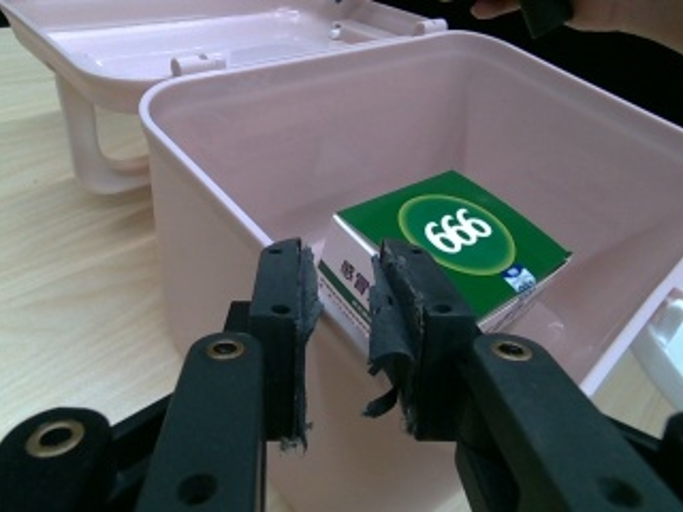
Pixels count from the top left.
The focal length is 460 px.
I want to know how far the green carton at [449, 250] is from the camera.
Approximately 20.4 centimetres.
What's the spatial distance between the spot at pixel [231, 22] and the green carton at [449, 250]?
Around 24.5 centimetres, point to point.
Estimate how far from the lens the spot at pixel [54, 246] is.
It's about 25.4 centimetres away.
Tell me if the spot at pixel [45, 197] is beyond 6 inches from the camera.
Yes
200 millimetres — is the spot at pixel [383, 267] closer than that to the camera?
Yes
